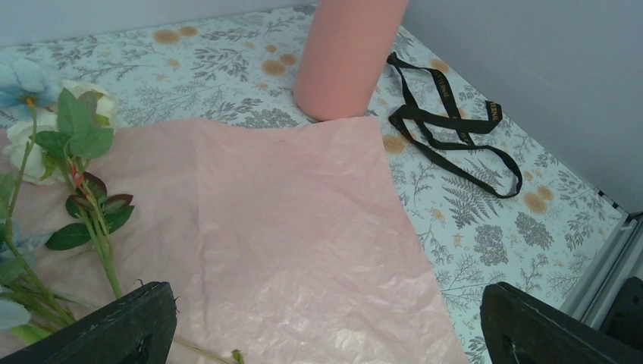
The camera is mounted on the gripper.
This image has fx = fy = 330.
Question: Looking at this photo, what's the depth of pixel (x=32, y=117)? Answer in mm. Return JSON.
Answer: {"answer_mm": 324}

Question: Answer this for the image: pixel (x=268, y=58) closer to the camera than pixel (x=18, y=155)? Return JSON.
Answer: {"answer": false}

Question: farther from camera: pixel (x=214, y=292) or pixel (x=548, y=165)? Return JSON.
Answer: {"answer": "pixel (x=548, y=165)"}

